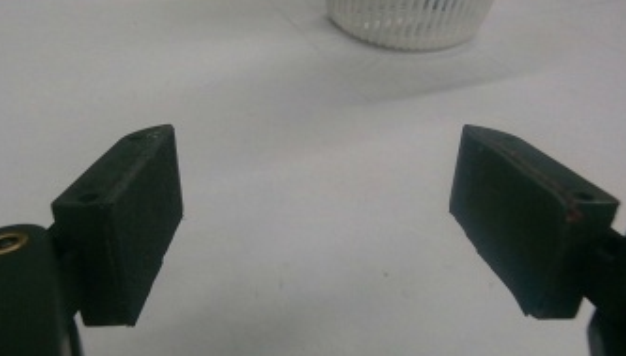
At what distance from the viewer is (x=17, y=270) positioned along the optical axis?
0.204ft

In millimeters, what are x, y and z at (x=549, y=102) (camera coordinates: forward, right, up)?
(278, 159, 50)

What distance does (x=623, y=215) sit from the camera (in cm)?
20.9

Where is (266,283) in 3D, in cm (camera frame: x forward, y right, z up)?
(15.4, -1.8, -4.0)

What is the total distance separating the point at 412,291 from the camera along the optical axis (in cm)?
16.2

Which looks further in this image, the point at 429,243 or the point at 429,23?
the point at 429,23

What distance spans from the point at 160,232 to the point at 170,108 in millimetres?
142

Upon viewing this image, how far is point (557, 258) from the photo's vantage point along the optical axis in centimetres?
7.9

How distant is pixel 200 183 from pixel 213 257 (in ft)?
0.134

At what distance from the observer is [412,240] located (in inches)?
7.06

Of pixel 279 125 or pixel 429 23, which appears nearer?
pixel 279 125

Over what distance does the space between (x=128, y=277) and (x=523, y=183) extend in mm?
83

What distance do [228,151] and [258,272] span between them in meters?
0.071

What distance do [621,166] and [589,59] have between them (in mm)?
138

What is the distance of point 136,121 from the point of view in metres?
0.209

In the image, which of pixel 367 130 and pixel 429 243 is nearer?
pixel 429 243

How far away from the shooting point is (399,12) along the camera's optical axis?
10.83 inches

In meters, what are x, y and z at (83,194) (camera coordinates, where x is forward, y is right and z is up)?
(0.073, -0.042, -0.003)

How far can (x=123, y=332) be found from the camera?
5.26 inches

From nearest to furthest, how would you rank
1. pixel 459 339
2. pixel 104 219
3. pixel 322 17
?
pixel 104 219 < pixel 459 339 < pixel 322 17

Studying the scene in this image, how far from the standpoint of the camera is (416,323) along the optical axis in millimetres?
152

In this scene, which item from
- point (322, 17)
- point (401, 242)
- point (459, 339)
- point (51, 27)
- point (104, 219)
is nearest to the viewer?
point (104, 219)

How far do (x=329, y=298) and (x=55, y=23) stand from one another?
261 millimetres
